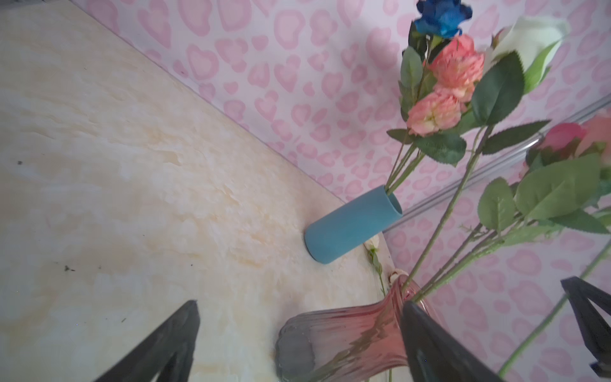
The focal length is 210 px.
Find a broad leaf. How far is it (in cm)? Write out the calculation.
Position in the image: (497, 206)
Endpoints: (491, 229), (504, 179)
Size in pixels = √((504 − 491)² + (229 − 179)²) = 52 px
True size ≈ 5.1 cm
Distance from the camera = focal length × true size ÷ size in pixels = 210 × 5.1 ÷ 52 = 20.6 cm
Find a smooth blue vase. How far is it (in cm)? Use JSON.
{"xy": [340, 231], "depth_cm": 46.1}
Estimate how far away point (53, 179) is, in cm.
24.7
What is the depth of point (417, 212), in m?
0.909
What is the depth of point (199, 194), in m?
0.378
